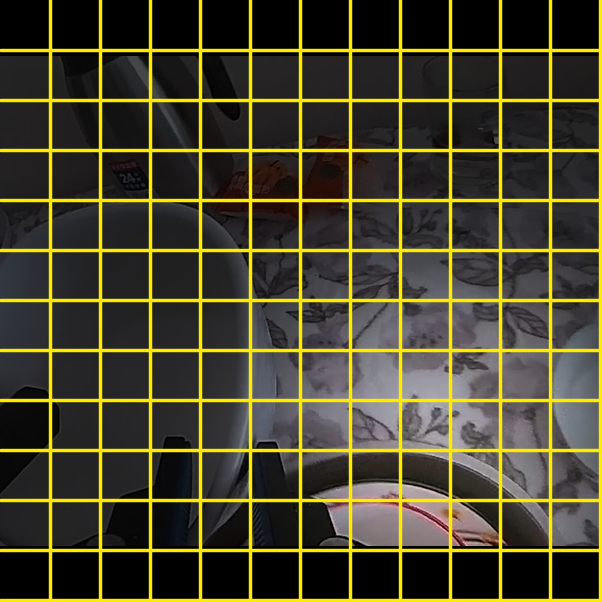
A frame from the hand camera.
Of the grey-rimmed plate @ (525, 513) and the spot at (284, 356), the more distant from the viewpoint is the spot at (284, 356).
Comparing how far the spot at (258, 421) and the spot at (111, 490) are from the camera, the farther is the spot at (111, 490).
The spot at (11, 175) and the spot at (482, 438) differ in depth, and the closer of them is the spot at (482, 438).
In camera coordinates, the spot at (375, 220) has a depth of 45.6 centimeters.
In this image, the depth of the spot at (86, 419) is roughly 17.0 centimeters.
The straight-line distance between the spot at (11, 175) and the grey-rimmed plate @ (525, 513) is 74.6 centimeters.
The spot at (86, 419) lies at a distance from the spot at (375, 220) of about 34.5 centimeters.
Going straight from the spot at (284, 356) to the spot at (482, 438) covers 16.9 centimeters.
